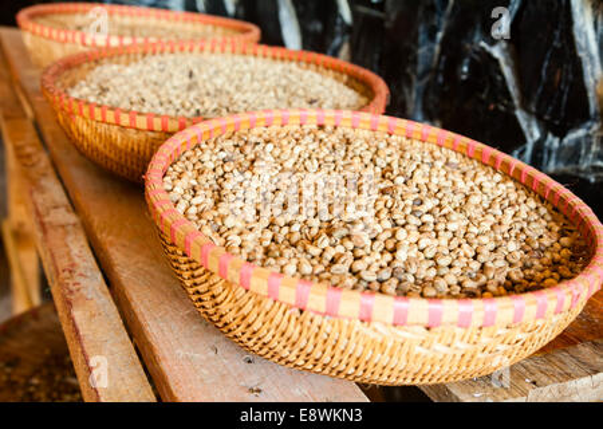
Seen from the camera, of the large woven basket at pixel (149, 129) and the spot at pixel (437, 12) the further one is the spot at pixel (437, 12).
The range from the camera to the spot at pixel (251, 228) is 819 mm.
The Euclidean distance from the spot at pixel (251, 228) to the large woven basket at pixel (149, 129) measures 209 mm.
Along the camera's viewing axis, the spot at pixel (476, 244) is 820 mm out.
